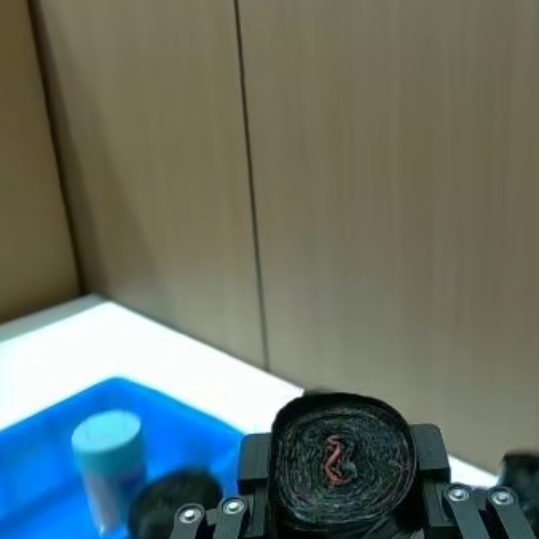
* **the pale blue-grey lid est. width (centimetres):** 5
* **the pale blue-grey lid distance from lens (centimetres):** 44
